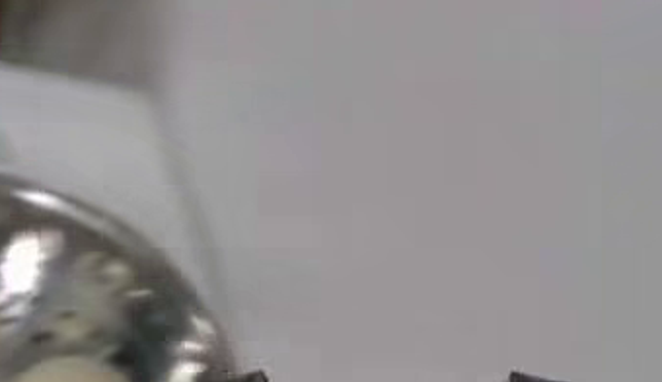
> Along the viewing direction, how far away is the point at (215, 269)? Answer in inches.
~28.6 inches
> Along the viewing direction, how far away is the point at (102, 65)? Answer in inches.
~42.8 inches
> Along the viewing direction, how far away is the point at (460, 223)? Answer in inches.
~17.5 inches
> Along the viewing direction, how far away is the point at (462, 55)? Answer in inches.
~18.0 inches
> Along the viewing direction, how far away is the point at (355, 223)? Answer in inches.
~21.2 inches
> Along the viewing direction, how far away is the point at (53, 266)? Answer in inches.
~16.3 inches
